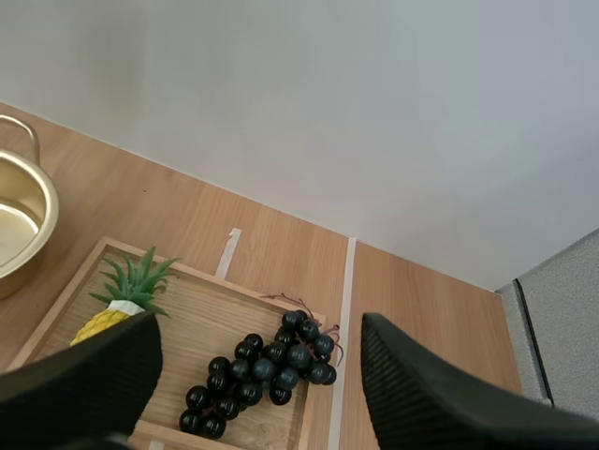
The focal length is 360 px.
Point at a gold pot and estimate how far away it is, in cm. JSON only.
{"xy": [28, 192], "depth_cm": 35.5}
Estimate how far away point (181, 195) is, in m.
0.481
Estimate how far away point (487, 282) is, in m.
0.576
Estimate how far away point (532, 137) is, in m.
0.385
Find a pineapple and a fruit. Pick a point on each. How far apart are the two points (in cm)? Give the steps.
Pineapple: at (132, 295), depth ≈ 32.5 cm
Fruit: at (198, 397), depth ≈ 31.5 cm
Difference across the image ≈ 10.8 cm
Depth difference = 32.5 - 31.5 = 1.0 cm
Distance = sqrt(difference across the image^2 + depth difference^2) = sqrt(10.8^2 + 1.0^2) = 10.8 cm
